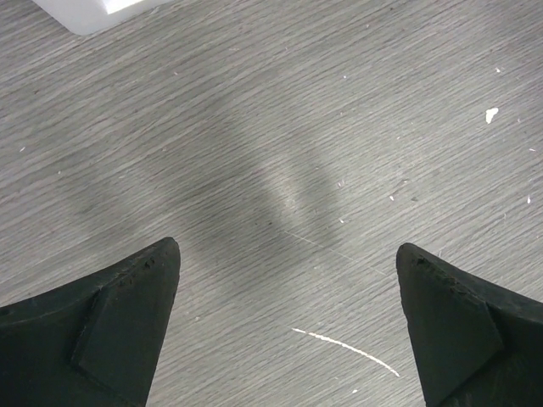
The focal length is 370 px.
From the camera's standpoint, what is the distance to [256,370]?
228 mm

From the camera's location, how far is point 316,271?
0.225 meters

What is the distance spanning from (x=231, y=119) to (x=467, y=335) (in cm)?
16.5

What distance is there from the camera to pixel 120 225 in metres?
0.213

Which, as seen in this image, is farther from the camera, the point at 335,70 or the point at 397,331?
the point at 397,331

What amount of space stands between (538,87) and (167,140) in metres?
0.233

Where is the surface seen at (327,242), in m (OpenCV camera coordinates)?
(0.034, 0.024, 0.223)

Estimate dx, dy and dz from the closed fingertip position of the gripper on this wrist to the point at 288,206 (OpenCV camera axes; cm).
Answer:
(0.5, -1.7, 7.0)

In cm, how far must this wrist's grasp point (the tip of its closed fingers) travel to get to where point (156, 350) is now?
5.9

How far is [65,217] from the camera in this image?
0.210m

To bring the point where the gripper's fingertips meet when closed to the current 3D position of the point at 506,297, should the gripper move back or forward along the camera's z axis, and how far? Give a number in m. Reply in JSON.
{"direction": "back", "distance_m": 0.064}

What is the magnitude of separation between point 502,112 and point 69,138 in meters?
0.259

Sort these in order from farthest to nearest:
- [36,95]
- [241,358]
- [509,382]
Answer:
1. [241,358]
2. [36,95]
3. [509,382]

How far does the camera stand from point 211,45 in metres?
0.206

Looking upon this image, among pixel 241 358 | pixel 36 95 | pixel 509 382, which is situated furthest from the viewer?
pixel 241 358

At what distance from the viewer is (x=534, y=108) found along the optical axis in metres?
0.225

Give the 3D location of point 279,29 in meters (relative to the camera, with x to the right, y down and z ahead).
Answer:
(0.005, -0.099, 0.208)

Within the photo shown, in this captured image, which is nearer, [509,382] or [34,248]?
[509,382]

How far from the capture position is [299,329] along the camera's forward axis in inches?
8.97

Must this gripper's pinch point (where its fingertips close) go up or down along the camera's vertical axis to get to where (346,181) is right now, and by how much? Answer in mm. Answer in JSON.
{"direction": "up", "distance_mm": 32}

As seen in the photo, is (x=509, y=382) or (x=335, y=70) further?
(x=335, y=70)

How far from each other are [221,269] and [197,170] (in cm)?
6.0

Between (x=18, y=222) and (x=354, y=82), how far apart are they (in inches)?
8.11

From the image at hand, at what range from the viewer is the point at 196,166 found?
213mm

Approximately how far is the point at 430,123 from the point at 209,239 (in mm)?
152

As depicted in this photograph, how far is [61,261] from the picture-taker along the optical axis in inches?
8.37

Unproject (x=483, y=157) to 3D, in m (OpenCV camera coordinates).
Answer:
(0.135, -0.029, 0.225)
